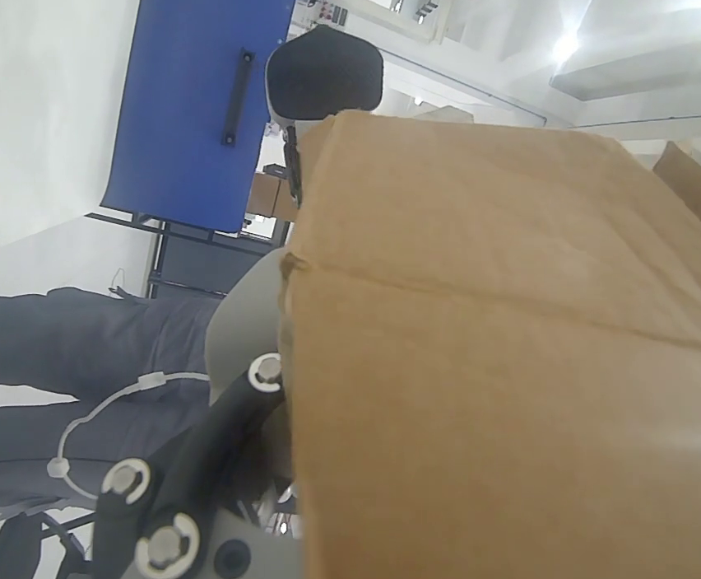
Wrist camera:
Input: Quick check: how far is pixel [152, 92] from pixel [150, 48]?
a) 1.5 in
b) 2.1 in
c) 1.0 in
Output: b
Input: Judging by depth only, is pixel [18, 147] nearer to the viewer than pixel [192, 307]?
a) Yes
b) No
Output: a
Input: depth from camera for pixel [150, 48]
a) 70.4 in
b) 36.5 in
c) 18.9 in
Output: c
